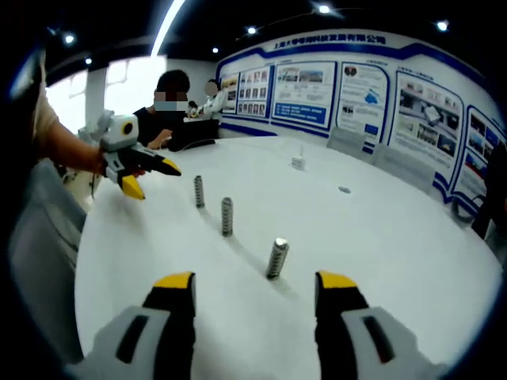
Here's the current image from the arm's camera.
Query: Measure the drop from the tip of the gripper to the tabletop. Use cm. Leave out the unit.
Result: 5.2
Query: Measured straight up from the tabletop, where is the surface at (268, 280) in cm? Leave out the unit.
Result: 0.0
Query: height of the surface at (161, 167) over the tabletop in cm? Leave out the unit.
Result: 6.7
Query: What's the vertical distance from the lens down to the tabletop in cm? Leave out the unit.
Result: 16.6
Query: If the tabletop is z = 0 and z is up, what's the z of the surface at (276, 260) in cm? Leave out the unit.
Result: 3.6
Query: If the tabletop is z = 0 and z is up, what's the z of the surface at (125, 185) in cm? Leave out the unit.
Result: 7.2
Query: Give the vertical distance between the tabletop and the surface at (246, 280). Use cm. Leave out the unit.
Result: 0.0
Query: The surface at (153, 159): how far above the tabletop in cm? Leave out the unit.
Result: 8.2
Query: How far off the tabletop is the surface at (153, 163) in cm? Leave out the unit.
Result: 7.5
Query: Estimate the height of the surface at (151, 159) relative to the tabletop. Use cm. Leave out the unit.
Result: 8.3
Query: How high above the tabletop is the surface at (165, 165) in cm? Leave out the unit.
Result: 7.1
